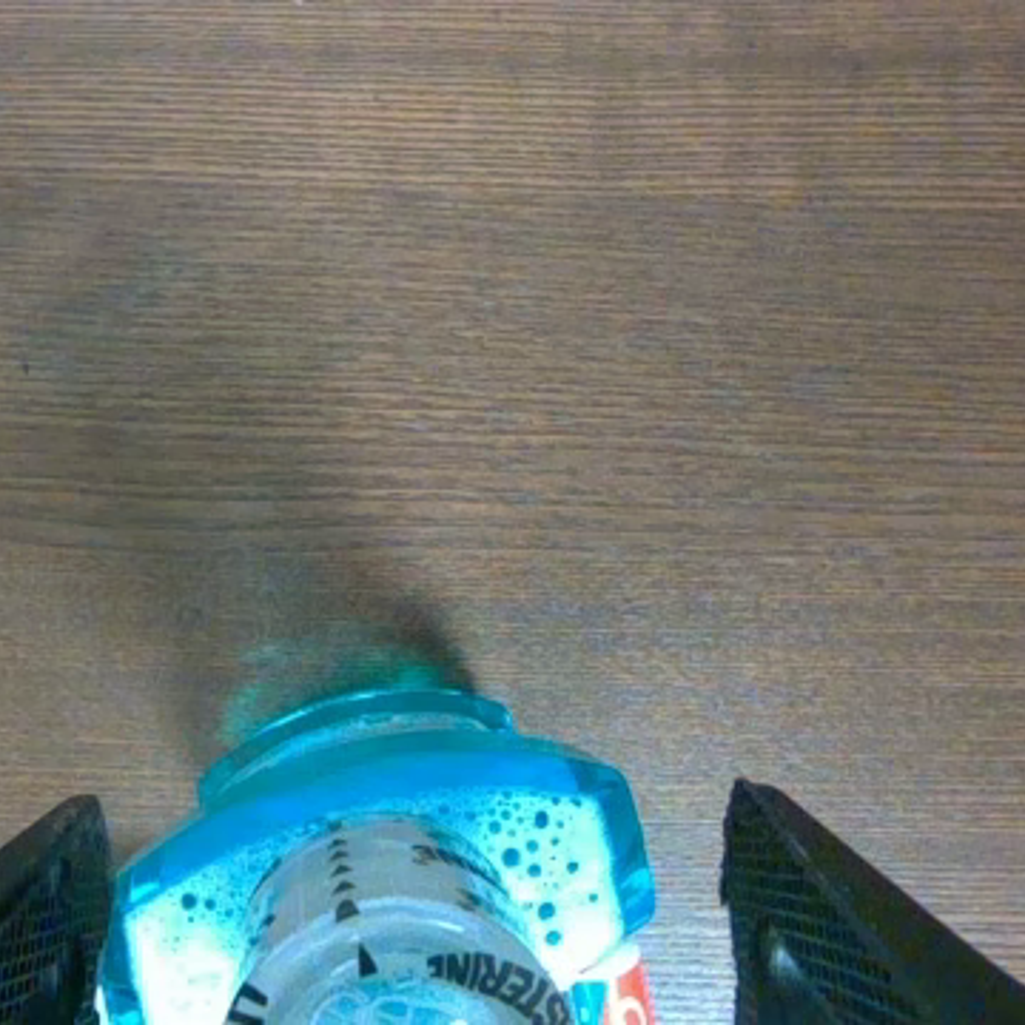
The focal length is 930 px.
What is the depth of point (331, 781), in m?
0.122
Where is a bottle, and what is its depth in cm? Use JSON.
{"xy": [402, 878], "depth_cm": 9.1}
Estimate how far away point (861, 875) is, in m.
0.074
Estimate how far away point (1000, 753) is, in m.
0.258
